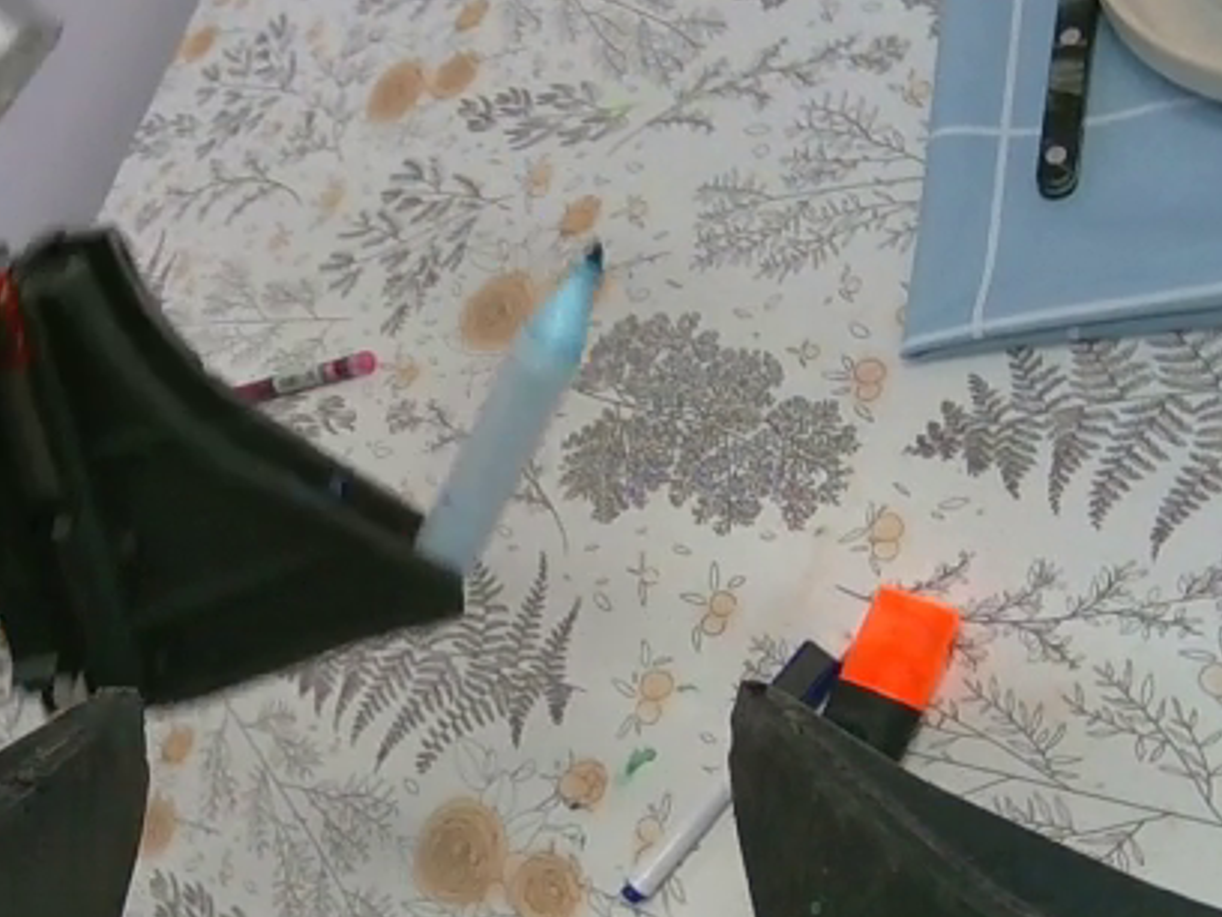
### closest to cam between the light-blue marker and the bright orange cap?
the light-blue marker

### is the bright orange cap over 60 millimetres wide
no

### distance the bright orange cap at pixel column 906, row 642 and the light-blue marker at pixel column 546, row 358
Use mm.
about 158 millimetres

